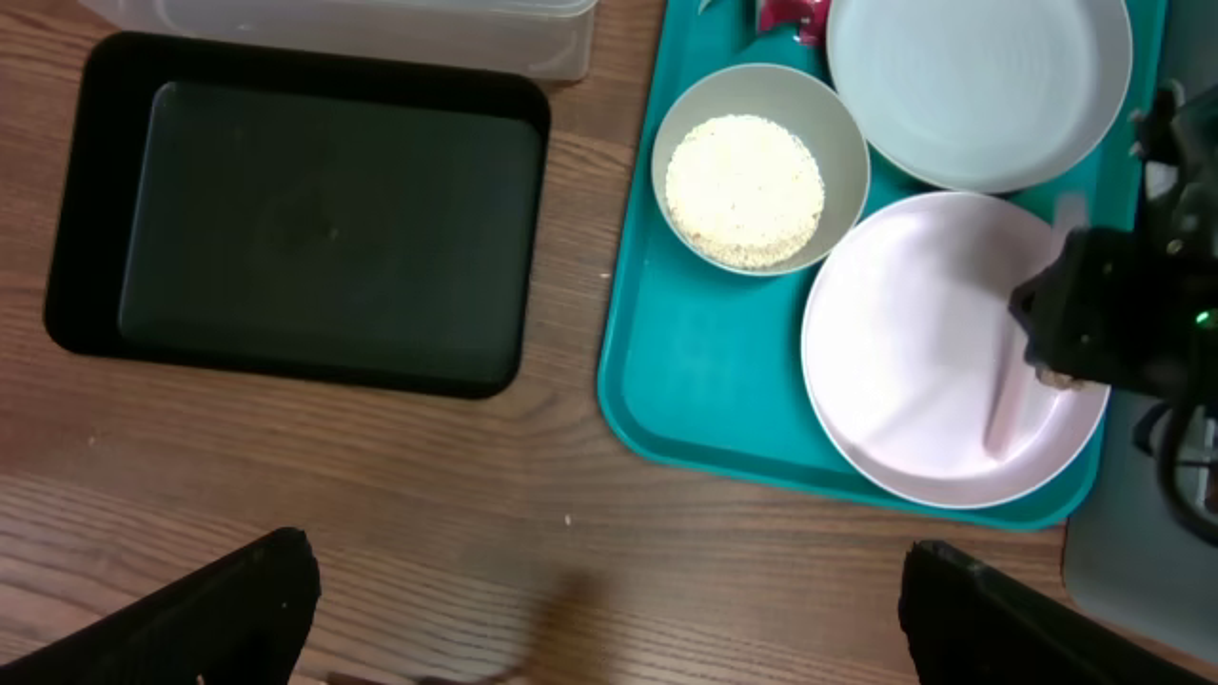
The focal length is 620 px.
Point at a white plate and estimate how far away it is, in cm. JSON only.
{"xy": [910, 332], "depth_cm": 37.9}
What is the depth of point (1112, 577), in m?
0.34
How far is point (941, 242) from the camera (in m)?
0.38
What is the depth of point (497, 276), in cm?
38.4
